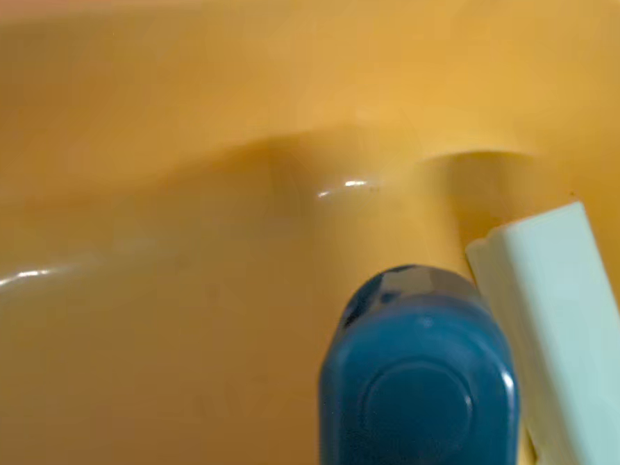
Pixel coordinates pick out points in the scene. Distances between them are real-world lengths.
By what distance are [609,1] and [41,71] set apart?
0.113 metres

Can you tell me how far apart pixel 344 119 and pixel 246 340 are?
0.063 metres

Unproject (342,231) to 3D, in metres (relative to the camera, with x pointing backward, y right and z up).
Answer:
(-0.147, 0.011, 0.000)

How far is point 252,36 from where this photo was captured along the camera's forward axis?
9.2 centimetres

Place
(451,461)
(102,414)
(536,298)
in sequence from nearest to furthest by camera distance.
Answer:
1. (451,461)
2. (536,298)
3. (102,414)

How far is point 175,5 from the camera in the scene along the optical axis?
83 millimetres

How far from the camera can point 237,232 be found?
0.143 meters

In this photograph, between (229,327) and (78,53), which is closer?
(78,53)

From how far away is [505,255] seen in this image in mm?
118

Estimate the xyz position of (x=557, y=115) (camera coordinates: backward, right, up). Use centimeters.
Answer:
(-12.8, 7.3, 3.3)

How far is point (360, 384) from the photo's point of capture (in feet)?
0.217

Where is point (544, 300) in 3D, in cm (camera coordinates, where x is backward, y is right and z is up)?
(-11.1, 6.1, -1.6)

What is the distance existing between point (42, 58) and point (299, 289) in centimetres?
8.0

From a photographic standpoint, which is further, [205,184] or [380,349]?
[205,184]

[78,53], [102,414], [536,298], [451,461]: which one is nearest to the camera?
[451,461]

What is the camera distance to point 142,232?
138 millimetres

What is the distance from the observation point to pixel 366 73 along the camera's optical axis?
11.0cm

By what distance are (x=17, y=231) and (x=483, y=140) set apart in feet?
0.420

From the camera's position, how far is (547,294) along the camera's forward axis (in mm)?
111

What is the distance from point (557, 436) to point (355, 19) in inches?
4.27

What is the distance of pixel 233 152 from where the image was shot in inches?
4.89

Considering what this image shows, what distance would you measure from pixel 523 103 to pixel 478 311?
87 mm

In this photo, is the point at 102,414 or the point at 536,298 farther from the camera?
the point at 102,414
